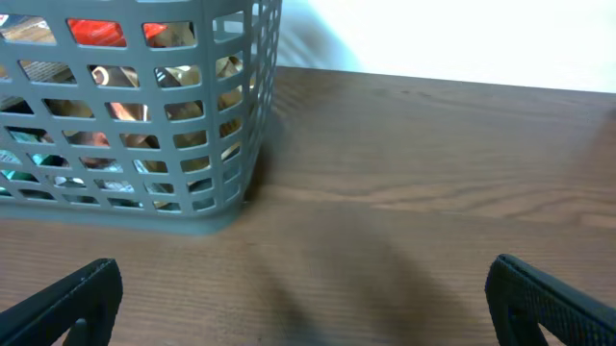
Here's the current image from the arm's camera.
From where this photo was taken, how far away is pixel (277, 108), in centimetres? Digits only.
47.9
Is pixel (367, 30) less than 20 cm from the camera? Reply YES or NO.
NO
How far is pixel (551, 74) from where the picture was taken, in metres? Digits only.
0.576
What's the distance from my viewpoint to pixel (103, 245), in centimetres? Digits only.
27.9
